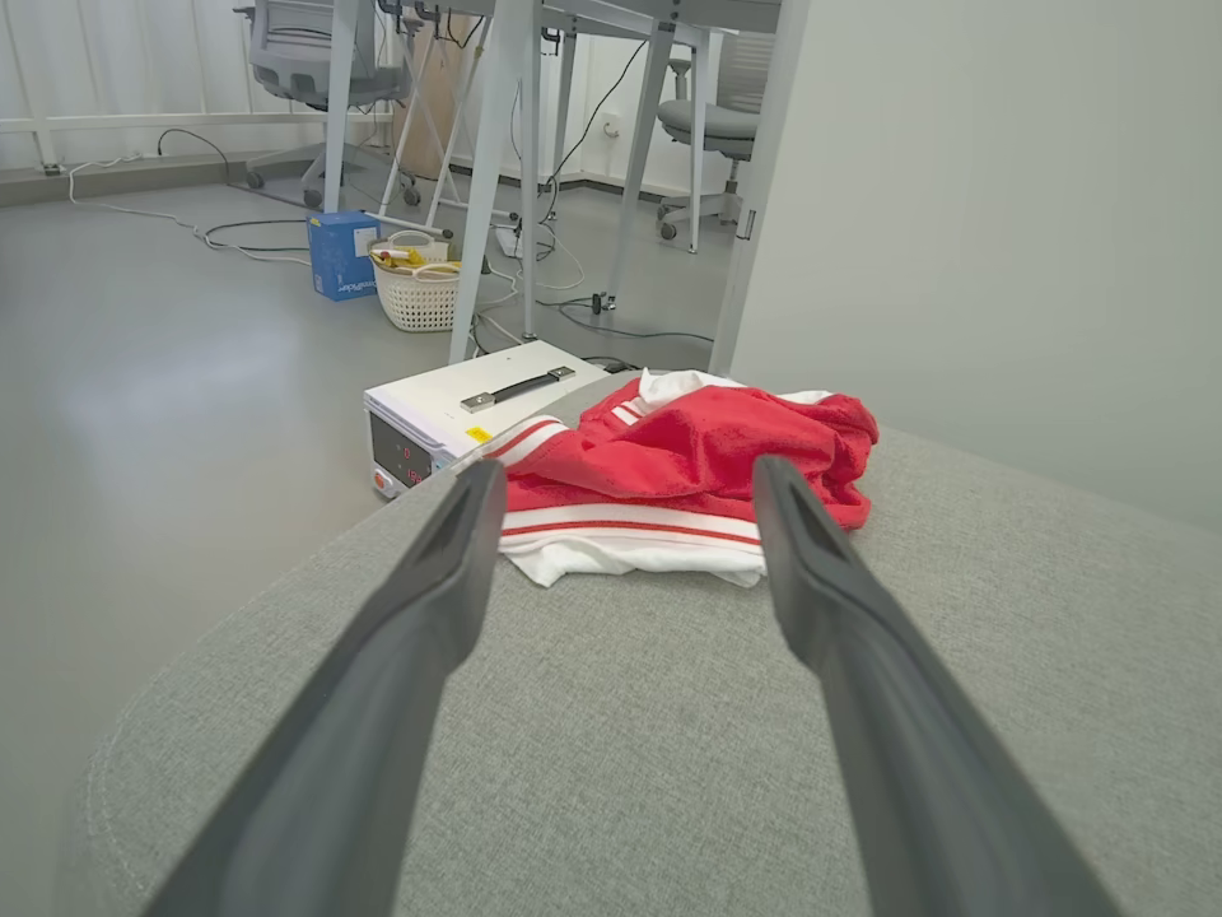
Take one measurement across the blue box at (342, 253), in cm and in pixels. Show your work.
Actual size ≈ 21.8 cm
Opposite edges: (342, 212), (342, 301)
Apparent size = 301 - 212 = 89 px
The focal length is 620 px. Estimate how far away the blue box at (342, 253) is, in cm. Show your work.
Distance = focal length * actual size / apparent size = 620 * 21.8 / 89 = 151.9 cm
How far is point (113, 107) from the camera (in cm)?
225.8
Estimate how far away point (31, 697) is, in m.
0.628
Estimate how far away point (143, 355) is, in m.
1.282
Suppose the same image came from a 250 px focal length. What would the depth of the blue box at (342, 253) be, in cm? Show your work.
Distance = focal length * actual size / apparent size = 250 * 21.8 / 89 = 61.2 cm
